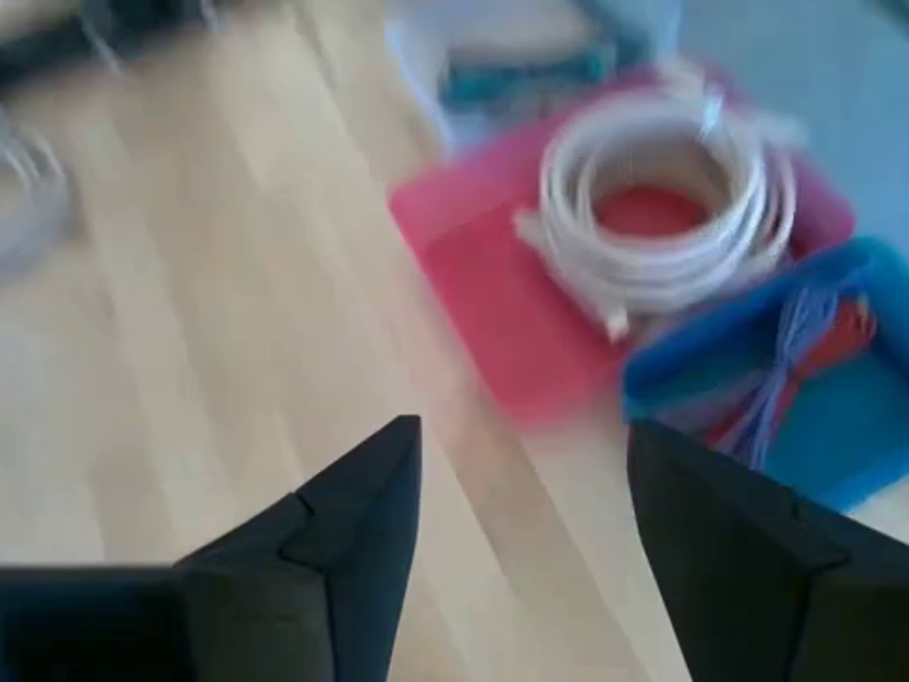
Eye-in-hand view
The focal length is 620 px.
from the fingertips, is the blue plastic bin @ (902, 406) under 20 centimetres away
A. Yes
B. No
B
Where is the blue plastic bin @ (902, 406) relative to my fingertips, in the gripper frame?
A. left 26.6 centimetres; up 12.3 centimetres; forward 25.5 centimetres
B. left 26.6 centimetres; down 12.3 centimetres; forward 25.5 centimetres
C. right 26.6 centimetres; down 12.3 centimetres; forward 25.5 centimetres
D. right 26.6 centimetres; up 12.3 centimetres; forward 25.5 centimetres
C
